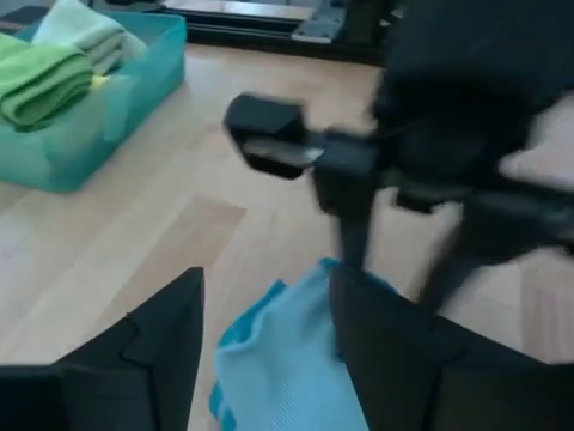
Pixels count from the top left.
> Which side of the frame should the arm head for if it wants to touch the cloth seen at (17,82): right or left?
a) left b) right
a
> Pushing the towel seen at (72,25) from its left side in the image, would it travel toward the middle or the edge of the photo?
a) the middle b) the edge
a
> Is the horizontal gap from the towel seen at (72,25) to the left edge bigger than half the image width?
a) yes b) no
b
